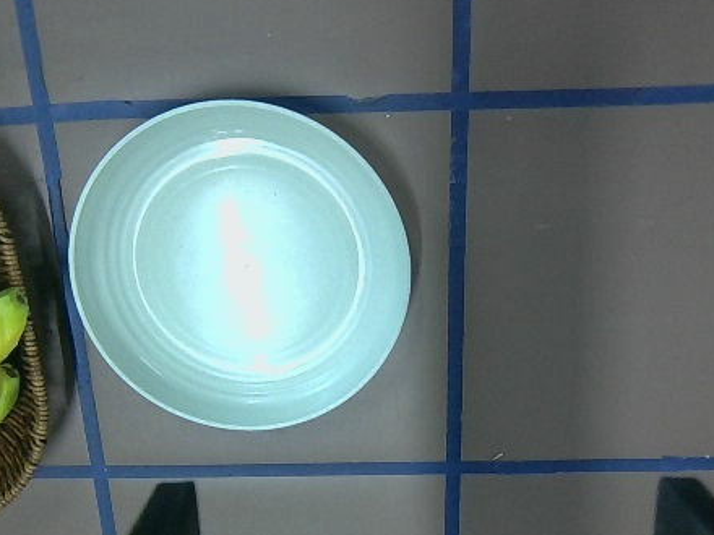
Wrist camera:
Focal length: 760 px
What's the distance to the point at (x=575, y=517) from the camera position? (Unit: meters) Return JSON. -> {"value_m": 0.505}
Tell me how far into the scene the point at (x=521, y=485) sits, measured from the camera. (Unit: meters) Return JSON. -> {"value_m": 0.499}
the depth at the point at (x=317, y=401)? (Unit: meters) Return JSON. -> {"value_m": 0.461}
Tell me the distance between the camera and the point at (x=91, y=440). (Unit: meters) Return JSON. -> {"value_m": 0.501}
Camera-to-point at (x=12, y=161) range? (Unit: meters) Return JSON. -> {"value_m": 0.451}
What's the range from the camera to the point at (x=52, y=320)? (Unit: meters) Return JSON. -> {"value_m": 0.478}
Camera distance of the point at (x=253, y=278)? (Unit: meters) Return JSON. -> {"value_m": 0.457}
